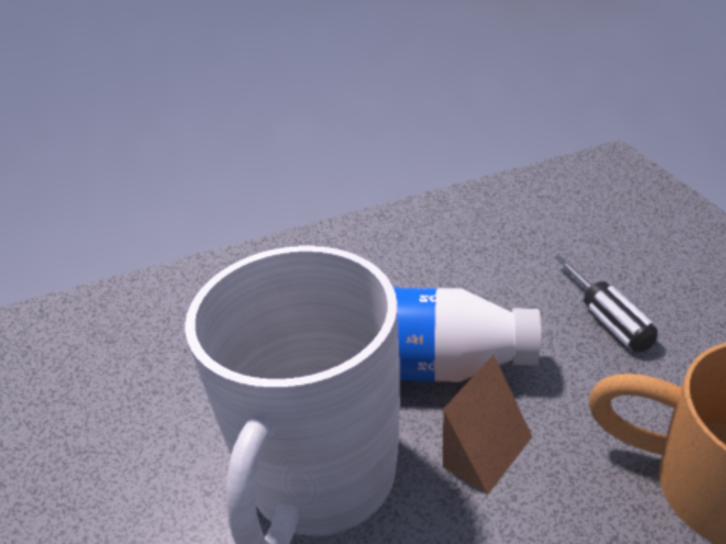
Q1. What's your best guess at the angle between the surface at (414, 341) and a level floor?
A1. 55 deg

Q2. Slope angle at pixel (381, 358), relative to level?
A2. 90 deg

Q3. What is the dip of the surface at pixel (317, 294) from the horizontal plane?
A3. 90 deg

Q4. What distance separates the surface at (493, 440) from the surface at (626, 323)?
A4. 11.3 centimeters

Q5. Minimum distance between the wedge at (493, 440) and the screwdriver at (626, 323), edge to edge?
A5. 8.2 centimeters

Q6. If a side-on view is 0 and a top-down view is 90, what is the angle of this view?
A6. 38 deg

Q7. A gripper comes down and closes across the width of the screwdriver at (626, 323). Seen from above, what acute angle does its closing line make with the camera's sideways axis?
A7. 19 deg

